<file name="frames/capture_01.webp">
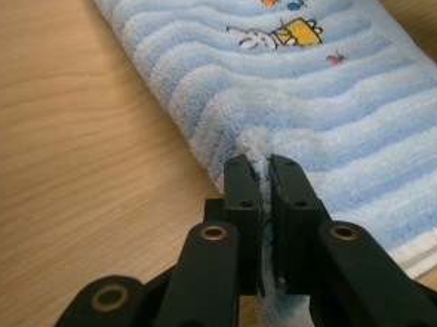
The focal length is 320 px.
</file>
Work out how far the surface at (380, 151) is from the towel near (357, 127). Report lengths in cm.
1.6 cm
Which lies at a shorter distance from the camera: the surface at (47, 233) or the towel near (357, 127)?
The surface at (47, 233)
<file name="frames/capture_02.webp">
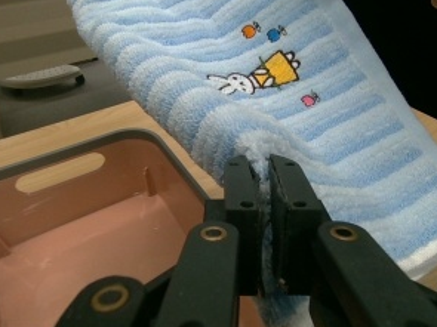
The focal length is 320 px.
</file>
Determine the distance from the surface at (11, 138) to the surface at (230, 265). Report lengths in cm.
52.8 cm
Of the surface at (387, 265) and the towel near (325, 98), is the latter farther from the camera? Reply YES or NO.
YES
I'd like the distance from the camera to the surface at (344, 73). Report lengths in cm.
18.8 cm
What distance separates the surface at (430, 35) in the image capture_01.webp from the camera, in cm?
22.0 cm
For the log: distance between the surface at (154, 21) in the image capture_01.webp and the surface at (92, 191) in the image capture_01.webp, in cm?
9.2 cm
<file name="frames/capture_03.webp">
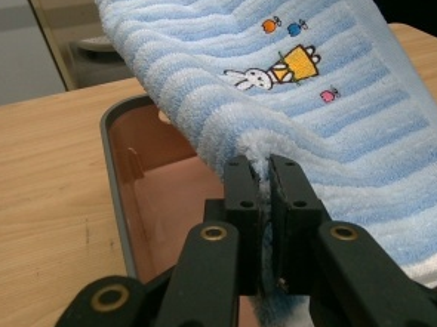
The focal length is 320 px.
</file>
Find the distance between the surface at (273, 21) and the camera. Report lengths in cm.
20.0 cm
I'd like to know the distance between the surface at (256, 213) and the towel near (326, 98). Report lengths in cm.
12.1 cm
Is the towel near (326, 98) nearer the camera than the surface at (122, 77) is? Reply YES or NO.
YES
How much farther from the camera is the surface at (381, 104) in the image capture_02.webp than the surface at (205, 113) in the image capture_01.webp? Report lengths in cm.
5.8 cm
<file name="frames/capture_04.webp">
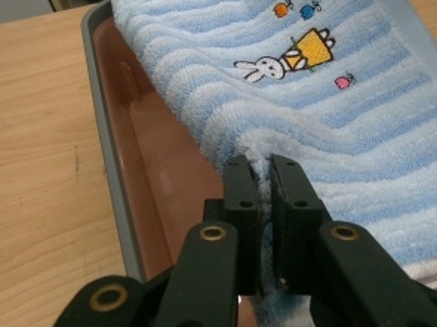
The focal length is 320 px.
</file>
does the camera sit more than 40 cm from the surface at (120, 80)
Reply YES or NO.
NO
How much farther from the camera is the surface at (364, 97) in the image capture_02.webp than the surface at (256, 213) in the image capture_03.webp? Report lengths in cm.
10.2 cm
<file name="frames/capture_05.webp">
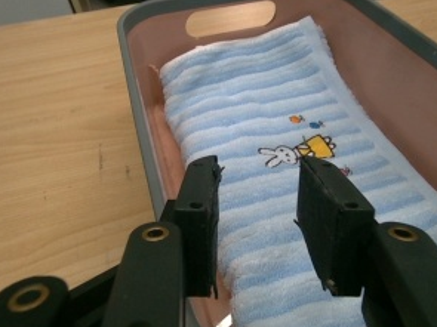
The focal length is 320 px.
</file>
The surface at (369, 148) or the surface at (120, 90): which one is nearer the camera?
The surface at (369, 148)
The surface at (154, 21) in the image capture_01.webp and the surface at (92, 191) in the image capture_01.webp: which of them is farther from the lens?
The surface at (154, 21) in the image capture_01.webp
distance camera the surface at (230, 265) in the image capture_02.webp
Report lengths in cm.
6.0 cm
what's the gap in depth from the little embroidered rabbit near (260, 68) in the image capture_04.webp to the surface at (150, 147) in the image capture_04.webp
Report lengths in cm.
7.6 cm
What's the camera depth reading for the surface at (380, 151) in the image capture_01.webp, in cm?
14.1 cm
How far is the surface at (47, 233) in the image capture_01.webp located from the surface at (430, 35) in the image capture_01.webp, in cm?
26.1 cm
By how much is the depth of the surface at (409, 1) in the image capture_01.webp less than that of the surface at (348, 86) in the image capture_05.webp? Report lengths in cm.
4.0 cm
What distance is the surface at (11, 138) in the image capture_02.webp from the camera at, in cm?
48.3 cm
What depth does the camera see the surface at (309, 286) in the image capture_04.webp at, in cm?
8.1 cm
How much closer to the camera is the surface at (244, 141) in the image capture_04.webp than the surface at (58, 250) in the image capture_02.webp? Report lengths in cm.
21.1 cm
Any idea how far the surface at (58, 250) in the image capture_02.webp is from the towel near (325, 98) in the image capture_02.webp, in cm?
29.3 cm
